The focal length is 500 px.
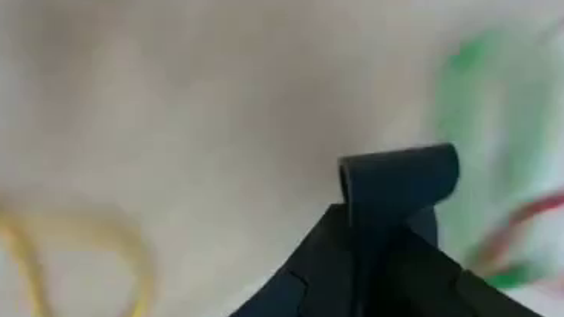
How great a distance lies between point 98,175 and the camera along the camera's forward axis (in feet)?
0.429

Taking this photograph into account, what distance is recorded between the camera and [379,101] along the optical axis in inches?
5.17

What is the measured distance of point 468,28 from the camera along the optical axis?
0.126m

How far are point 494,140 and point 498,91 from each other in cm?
1.4

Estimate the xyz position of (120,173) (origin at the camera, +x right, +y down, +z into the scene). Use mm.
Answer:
(-42, 4, 131)

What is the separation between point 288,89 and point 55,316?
0.095 metres

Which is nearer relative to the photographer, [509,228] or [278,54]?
[278,54]

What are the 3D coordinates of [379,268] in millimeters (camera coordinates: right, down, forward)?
(16, 18, 82)

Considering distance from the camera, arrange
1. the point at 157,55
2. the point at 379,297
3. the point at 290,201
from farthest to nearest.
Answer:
the point at 290,201 > the point at 157,55 > the point at 379,297

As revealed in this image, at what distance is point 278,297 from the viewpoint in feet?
0.214

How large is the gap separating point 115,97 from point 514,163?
0.112 meters

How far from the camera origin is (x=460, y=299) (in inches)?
2.54

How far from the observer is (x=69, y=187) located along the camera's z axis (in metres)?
0.131

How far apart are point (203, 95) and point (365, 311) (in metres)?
0.065

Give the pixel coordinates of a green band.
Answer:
(495, 112)

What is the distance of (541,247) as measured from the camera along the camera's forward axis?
157 millimetres

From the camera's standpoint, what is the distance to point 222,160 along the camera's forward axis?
133 millimetres

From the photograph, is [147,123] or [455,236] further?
[455,236]
